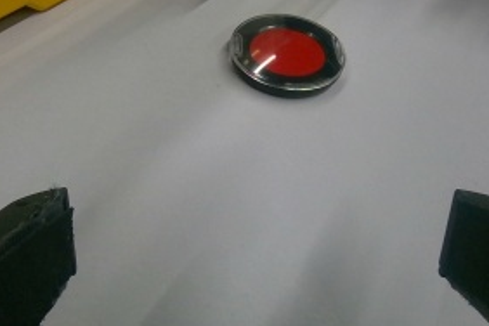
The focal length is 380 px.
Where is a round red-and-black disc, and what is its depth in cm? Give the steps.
Location: (286, 52)
Edges: (231, 55), (344, 55)
Span in the image = 344 - 231 = 113 px
Real span ≈ 6.2 cm
Depth = focal length * real span / span in the image = 380 * 6.2 / 113 = 20.8 cm
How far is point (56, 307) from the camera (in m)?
0.126
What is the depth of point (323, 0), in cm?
25.0
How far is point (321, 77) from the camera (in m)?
0.192
